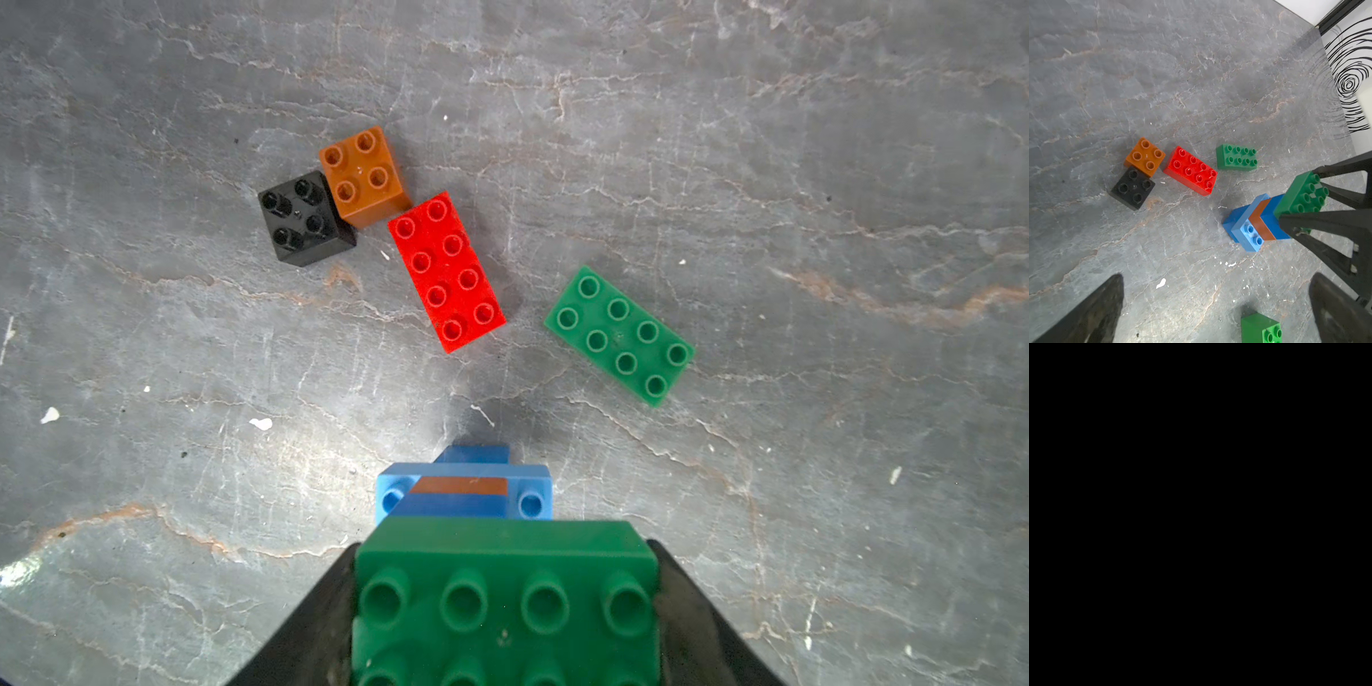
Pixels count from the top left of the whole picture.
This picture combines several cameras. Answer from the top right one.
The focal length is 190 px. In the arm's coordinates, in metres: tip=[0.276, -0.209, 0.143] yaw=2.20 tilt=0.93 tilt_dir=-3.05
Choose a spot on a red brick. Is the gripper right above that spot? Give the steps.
Red brick: at (1192, 170)
Where the gripper would land: (1142, 257)
Offset right in the image ~ 0.042 m
Offset up in the image ~ 0.090 m
Image right, in the arm's axes = (cos(yaw), sin(yaw)) = (cos(2.20), sin(2.20)) = (-0.589, 0.808)
Image up, in the arm's axes = (-sin(yaw), cos(yaw)) = (-0.808, -0.589)
Move = offset right * image right + offset up * image up = 0.042 * (-0.589, 0.808) + 0.090 * (-0.808, -0.589) = (-0.097, -0.019) m
Target = tip + move = (0.276, -0.209) + (-0.097, -0.019) = (0.179, -0.228) m
Length of the move = sqrt((-0.097)**2 + (-0.019)**2) = 0.099 m
Lined up (within 0.02 m)? 0.099 >= 0.02, so no
